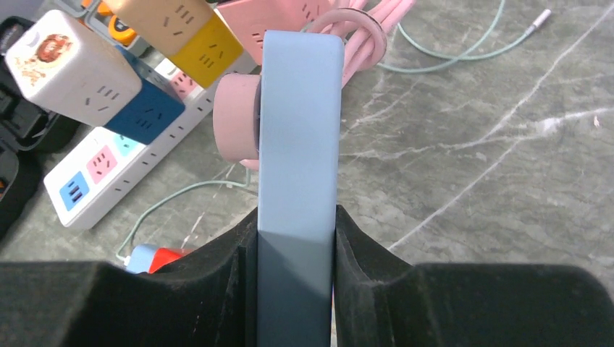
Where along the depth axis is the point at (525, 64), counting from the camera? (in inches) 10.4
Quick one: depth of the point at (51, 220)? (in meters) 0.380
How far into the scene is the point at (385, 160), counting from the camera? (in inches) 10.9
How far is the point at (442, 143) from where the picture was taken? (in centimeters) 26.6
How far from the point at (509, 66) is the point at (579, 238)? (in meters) 0.148
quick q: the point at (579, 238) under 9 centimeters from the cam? No.
